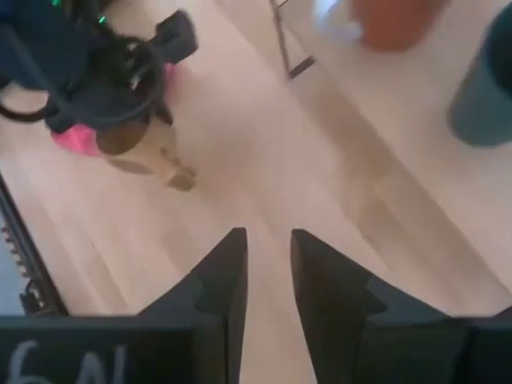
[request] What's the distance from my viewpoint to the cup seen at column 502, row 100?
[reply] Approx. 200 mm.
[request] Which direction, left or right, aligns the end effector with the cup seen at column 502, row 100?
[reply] Right.
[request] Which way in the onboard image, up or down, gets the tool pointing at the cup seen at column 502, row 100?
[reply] Up.
